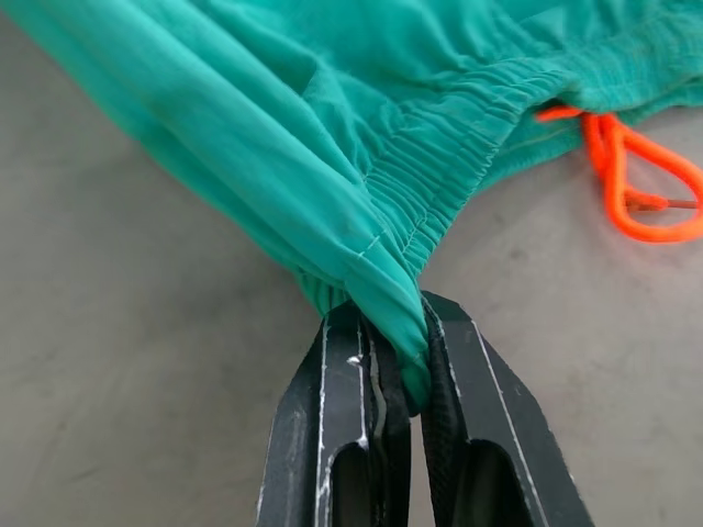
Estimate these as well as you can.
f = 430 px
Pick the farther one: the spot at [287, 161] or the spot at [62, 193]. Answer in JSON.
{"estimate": "spot at [62, 193]"}
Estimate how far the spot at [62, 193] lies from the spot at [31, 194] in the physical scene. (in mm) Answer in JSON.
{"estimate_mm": 8}
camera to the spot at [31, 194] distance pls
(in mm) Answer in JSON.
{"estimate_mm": 116}
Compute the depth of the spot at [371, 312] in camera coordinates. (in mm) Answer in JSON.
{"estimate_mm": 76}
